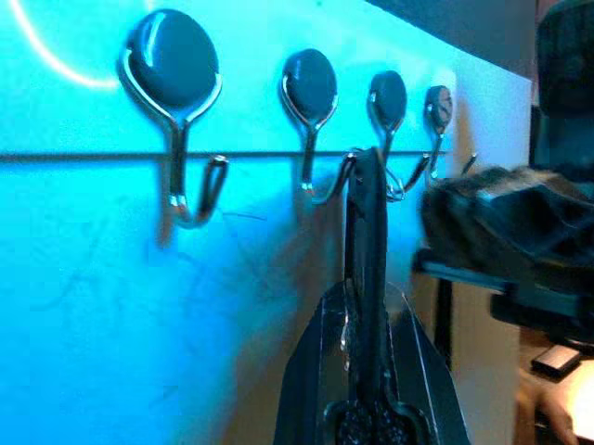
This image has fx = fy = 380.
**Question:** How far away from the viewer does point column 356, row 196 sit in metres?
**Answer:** about 0.084 meters

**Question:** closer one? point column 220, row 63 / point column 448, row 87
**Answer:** point column 220, row 63

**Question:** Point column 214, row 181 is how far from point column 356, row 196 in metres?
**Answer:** about 0.033 meters

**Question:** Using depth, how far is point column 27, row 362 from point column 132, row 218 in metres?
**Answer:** about 0.032 meters

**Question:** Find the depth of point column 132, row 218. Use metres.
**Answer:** about 0.079 meters

